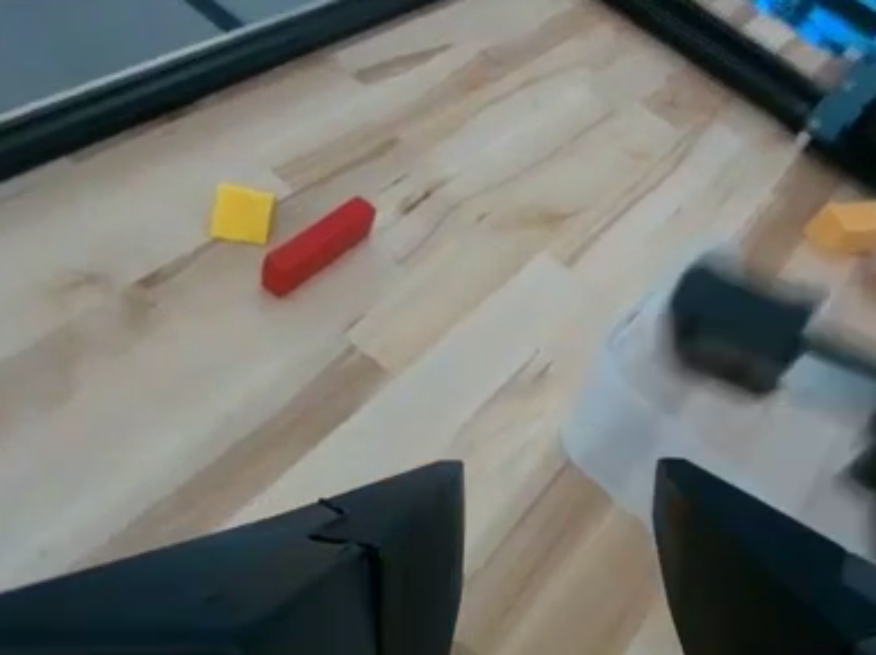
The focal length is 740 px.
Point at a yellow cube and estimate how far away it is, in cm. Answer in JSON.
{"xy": [244, 203], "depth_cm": 41.2}
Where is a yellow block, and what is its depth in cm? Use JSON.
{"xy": [852, 226], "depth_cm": 55.9}
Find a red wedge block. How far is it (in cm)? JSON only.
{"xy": [306, 255], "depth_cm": 39.4}
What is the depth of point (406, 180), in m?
0.482
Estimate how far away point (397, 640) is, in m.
0.068
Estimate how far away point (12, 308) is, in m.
0.350
